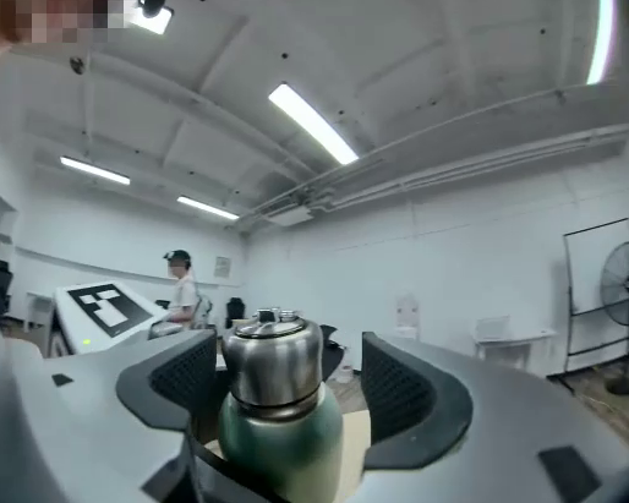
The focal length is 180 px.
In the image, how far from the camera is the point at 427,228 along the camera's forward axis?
244.9 cm

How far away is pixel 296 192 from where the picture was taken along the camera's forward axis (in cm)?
322.3

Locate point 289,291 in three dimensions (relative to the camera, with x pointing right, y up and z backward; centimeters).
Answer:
(-50.8, -84.0, -375.8)

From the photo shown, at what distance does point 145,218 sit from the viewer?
3.035 meters

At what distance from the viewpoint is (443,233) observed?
7.580 feet

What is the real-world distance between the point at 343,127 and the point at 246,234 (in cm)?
382.9

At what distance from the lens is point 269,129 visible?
90.39 inches

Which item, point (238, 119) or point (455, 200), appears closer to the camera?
point (238, 119)

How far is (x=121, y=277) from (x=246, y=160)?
352.1cm

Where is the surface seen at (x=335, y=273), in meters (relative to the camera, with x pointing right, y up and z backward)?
(0.371, -0.380, -3.196)

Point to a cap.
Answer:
(181,256)

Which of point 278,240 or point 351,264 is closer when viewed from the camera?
point 351,264

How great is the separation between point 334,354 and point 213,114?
2984mm

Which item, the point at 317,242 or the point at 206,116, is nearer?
the point at 206,116

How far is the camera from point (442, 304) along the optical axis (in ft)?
7.077

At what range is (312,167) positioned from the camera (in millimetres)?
3083

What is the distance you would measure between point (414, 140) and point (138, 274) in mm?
5706

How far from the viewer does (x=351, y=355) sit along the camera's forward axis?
2.675m
